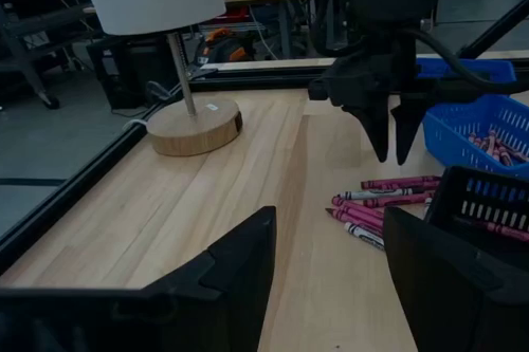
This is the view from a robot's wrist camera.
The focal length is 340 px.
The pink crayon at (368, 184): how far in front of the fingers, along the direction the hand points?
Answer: About 10.2 in.
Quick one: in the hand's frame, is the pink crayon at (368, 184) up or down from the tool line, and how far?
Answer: Move 3.8 in down.
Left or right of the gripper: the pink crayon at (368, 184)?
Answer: Right, that's it.
